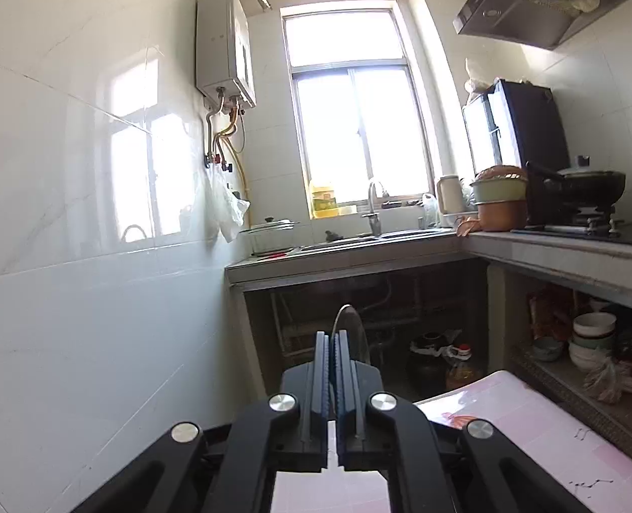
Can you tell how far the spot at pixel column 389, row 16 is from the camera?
about 1765 millimeters
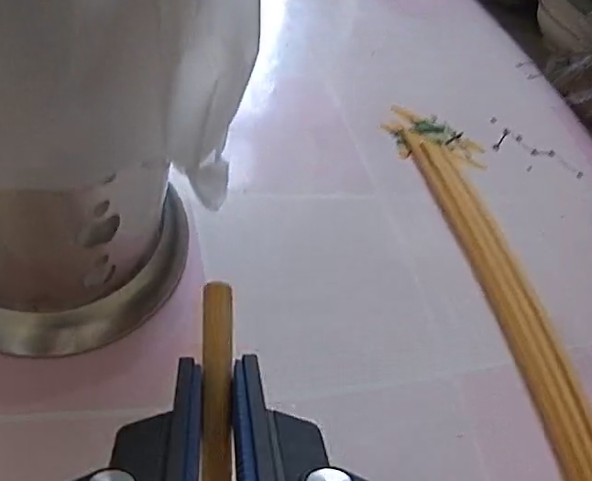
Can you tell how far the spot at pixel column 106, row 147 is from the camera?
about 115 millimeters
